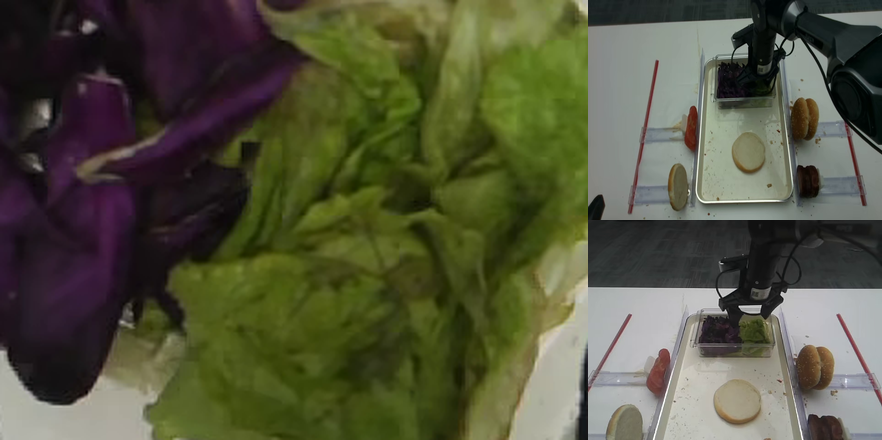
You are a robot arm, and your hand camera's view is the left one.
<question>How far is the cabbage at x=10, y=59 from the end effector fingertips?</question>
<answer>8.8 cm</answer>
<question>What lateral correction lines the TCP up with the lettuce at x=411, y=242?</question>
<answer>2.3 cm right</answer>
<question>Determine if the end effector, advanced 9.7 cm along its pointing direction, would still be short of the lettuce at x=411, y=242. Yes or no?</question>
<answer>no</answer>
